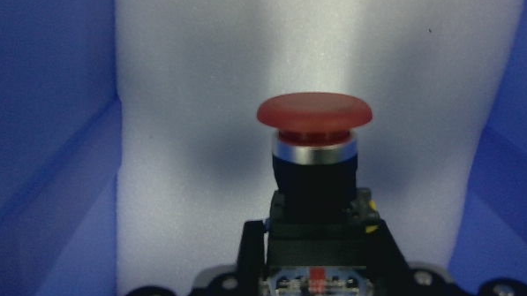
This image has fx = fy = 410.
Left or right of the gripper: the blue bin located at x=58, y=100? Left.
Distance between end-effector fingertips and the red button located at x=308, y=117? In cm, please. 5.3 centimeters.
